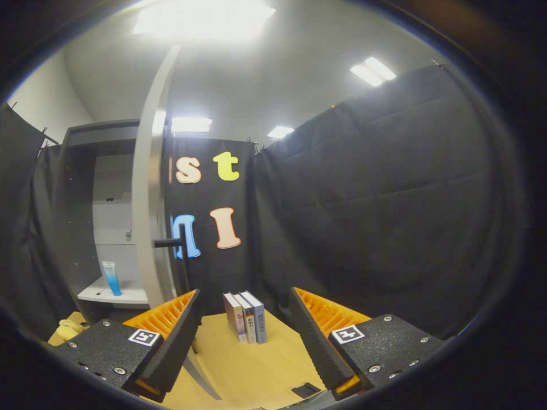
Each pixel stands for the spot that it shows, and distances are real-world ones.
As the crow flies, point x=208, y=286 to point x=226, y=260 is 246 millimeters.
As the crow flies, the white shelf @ x=126, y=297 to point x=329, y=288 is 937 millimeters.
As the crow flies, point x=204, y=184 to point x=199, y=263 is 662 millimeters.
As the crow flies, point x=327, y=208 to point x=131, y=283 is 977 millimeters.
